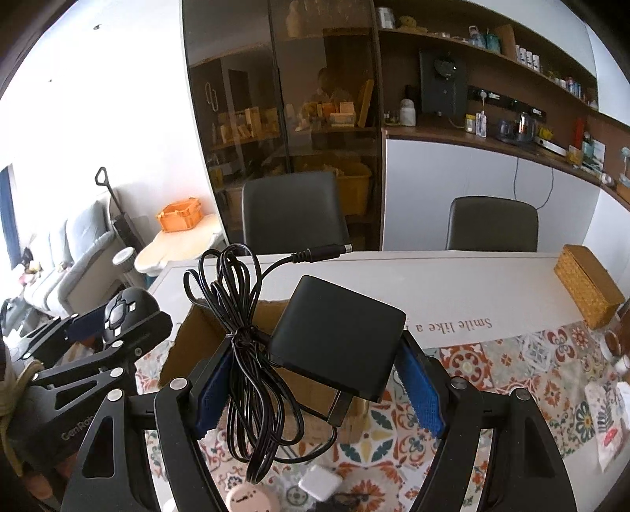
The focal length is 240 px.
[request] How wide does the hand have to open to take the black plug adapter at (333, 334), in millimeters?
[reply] 51mm
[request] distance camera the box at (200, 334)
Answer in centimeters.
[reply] 30.8cm
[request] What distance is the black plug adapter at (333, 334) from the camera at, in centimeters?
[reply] 9.6cm
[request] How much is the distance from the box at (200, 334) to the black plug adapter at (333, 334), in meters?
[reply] 0.282m
